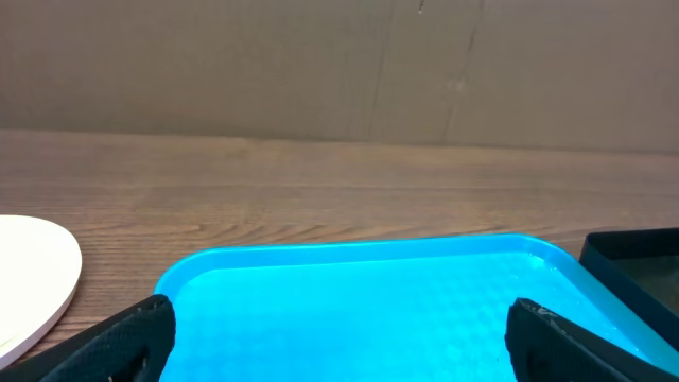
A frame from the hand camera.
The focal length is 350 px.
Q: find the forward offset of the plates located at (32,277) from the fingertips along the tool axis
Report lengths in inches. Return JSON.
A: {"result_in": 6.0}
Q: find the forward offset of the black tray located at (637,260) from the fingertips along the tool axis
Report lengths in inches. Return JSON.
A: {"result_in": 9.6}
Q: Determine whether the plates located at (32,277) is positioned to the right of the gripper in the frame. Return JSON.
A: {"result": false}
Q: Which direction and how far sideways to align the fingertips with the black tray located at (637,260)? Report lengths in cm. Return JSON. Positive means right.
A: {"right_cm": 33.7}
